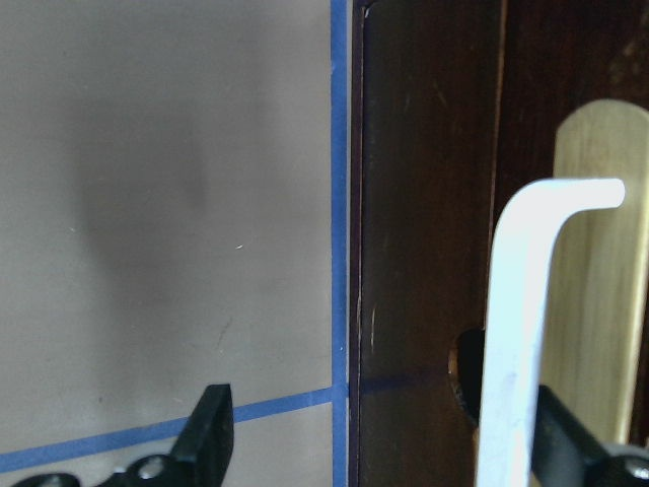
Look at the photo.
| camera-to-spot at (94, 174) distance (meters) | 0.220 |
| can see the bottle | no |
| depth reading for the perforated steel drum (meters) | not in this picture |
| sensor-to-white handle distance (meters) | 0.120 |
